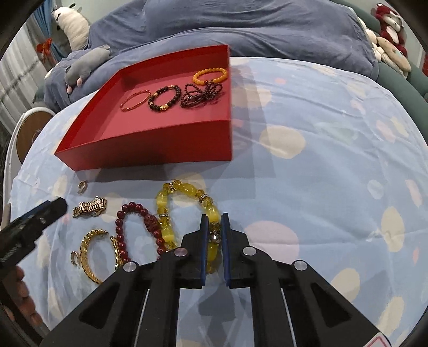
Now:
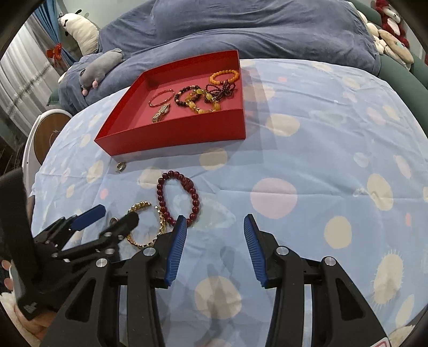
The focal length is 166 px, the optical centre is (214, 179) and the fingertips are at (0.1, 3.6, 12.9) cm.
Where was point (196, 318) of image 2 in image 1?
out of view
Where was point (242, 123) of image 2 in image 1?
[227, 139]
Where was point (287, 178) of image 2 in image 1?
[287, 222]
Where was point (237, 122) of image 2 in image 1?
[221, 139]
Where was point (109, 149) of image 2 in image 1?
[72, 164]
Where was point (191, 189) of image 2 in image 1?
[156, 232]
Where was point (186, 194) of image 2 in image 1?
[150, 237]
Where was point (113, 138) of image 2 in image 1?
[74, 151]
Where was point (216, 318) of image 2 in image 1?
out of view
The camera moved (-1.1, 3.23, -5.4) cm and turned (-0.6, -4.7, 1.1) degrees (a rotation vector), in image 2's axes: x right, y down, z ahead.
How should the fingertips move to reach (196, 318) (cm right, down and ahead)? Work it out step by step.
Match in image 1: out of view, so can't triangulate
Depth ≈ 11.7 cm
Right of the camera ≈ -1.8 cm
Down from the camera ≈ 13.4 cm
From the fingertips = (right, down, depth) - fingertips = (-1.8, 13.4, 11.7) - (0.1, 3.6, 12.9) = (-1.9, 9.8, -1.2) cm
Would the fingertips close on that exact spot? no
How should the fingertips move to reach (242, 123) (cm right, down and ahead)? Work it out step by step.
Match in image 1: (227, 139)
Lens distortion: too large to triangulate
Depth ≈ 18.3 cm
Right of the camera ≈ 3.2 cm
Down from the camera ≈ -6.5 cm
From the fingertips = (right, down, depth) - fingertips = (3.2, -6.5, 18.3) - (0.1, 3.6, 12.9) = (3.1, -10.1, 5.4) cm
Would the fingertips close on that exact spot? no
